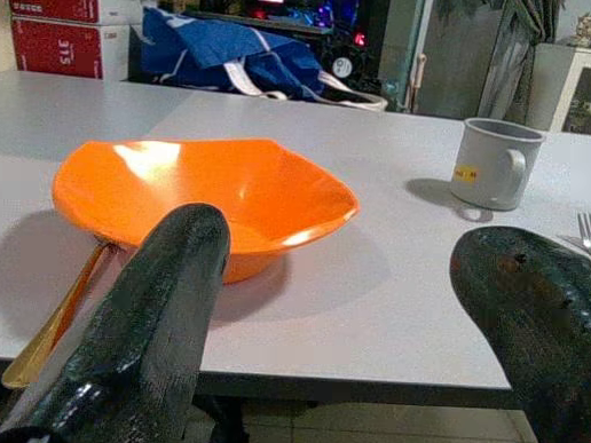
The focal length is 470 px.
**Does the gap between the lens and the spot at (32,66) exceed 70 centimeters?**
Yes.

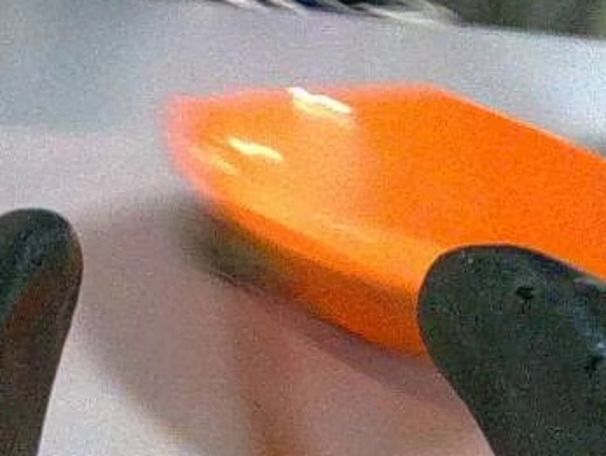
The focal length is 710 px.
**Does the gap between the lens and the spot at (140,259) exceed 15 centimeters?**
Yes.

